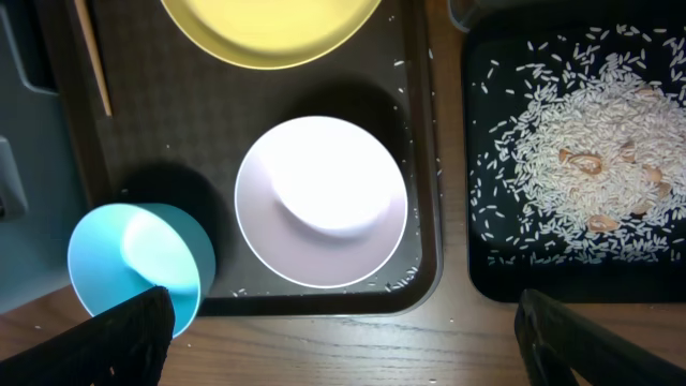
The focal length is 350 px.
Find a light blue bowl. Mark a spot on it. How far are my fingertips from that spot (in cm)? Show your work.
Where the fingertips would meet: pixel (339, 319), depth ~ 9.5 cm
Light blue bowl: pixel (139, 245), depth ~ 32.0 cm
Ahead = object depth - fingertip depth = 32.0 - 9.5 = 22.5 cm
Right of the fingertips ~ -18.5 cm
Down from the fingertips ~ 1.5 cm
Straight-line distance = sqrt(ahead**2 + right**2 + down**2) = sqrt(22.5**2 + (-18.5)**2 + 1.5**2) = 29.2 cm
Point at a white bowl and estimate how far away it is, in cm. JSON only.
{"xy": [323, 194], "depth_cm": 27.8}
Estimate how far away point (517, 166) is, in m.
0.251
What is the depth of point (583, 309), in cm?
26.6
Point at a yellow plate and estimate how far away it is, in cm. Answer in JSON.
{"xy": [263, 33], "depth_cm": 26.2}
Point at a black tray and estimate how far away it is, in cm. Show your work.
Pixel: (196, 105)
Opposite edges: (77, 157), (435, 157)
Size in pixels = 435 - 77 = 358 px
True size ~ 30.4 cm
Depth = focal length * true size / size in pixels = 350 * 30.4 / 358 = 29.7 cm
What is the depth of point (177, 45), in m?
0.277
